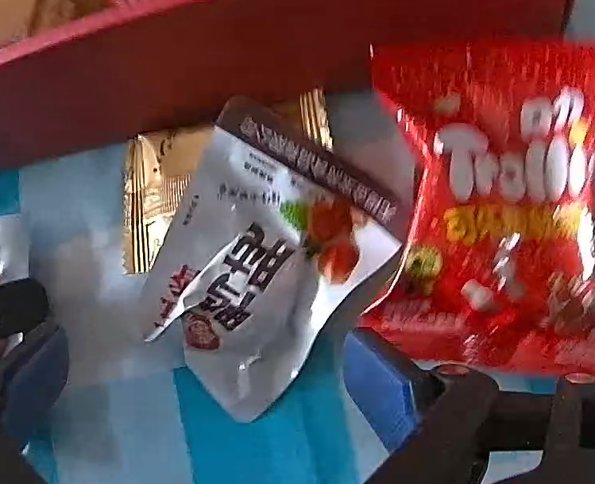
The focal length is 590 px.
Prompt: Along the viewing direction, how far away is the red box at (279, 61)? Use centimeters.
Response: 16.7 centimeters

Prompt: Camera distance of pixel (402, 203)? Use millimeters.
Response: 164 millimeters

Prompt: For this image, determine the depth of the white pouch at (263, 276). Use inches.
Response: 6.4 inches

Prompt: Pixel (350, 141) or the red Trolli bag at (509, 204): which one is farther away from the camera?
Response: pixel (350, 141)

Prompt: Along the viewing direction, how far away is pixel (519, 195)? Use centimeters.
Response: 14.6 centimeters

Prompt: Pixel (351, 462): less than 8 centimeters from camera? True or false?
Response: false

